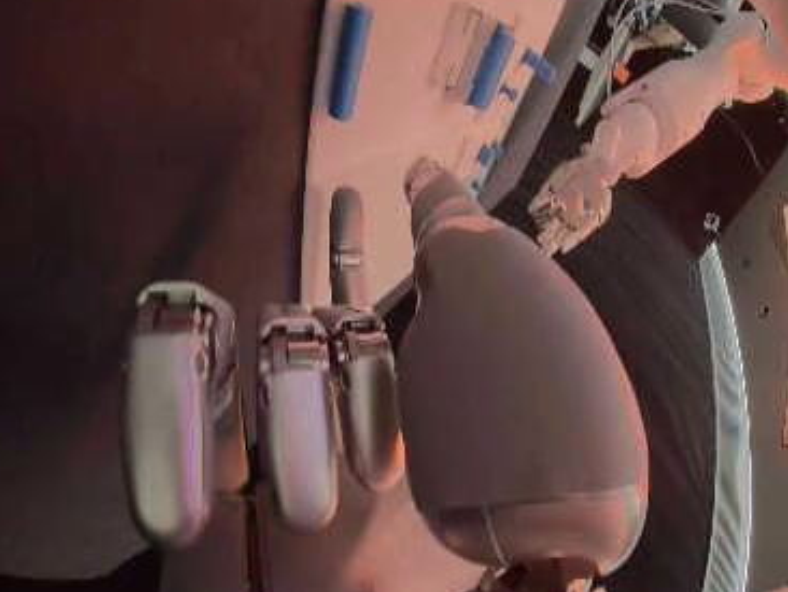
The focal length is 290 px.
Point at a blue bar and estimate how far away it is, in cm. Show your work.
Location: (349, 59)
Edges: (338, 118), (359, 4)
Apparent span = √((359 − 338)² + (118 − 4)²) = 116 px
Physical span ≈ 4.8 cm
Depth = focal length × physical span / apparent span = 290 × 4.8 / 116 = 12.0 cm
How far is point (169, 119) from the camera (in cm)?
9.0
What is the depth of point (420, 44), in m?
0.178
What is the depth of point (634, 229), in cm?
170.6
